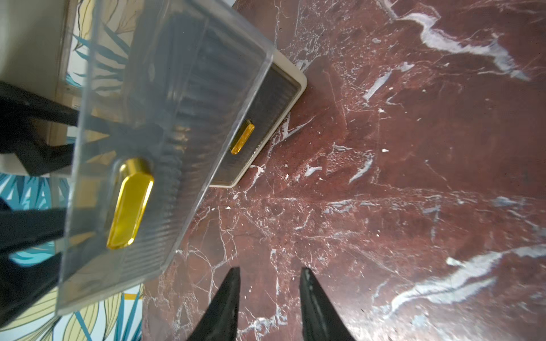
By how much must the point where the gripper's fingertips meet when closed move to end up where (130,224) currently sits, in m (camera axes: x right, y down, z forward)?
(-0.070, -0.024, 0.002)

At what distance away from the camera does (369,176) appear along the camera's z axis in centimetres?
20.2

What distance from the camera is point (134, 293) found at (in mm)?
645

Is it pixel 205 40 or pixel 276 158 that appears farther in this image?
pixel 276 158

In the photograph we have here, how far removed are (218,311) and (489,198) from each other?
203mm

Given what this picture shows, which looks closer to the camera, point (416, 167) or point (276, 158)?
point (416, 167)

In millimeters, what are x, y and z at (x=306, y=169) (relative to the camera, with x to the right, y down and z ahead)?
(51, 2, 255)

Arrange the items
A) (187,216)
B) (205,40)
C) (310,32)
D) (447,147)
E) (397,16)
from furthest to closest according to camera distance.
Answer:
(310,32), (397,16), (447,147), (187,216), (205,40)

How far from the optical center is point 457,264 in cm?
15.2

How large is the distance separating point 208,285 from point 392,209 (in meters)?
0.346

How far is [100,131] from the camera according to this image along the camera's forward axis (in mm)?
77

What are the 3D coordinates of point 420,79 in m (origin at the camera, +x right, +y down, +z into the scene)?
(0.146, -0.079, 0.182)

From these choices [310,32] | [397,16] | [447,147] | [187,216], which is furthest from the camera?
[310,32]

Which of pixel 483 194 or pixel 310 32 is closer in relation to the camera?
pixel 483 194

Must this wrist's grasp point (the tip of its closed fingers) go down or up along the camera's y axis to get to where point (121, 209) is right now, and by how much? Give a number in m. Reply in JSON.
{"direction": "up", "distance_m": 0.033}

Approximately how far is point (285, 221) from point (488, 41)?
9.90 inches

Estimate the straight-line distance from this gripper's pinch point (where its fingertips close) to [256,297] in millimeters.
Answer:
232

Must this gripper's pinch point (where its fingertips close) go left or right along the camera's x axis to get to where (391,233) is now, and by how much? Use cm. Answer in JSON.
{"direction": "right", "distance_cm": 11.8}

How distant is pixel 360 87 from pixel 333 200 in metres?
0.125

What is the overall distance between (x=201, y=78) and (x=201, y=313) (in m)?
0.429

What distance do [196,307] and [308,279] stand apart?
1.347 ft

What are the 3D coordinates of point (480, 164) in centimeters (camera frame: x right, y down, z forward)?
(16.7, -0.2, 15.0)

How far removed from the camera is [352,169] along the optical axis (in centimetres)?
21.5

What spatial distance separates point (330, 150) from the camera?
0.235 meters

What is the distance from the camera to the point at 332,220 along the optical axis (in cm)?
22.4

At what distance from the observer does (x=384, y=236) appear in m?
0.187

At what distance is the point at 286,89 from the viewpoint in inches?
9.91
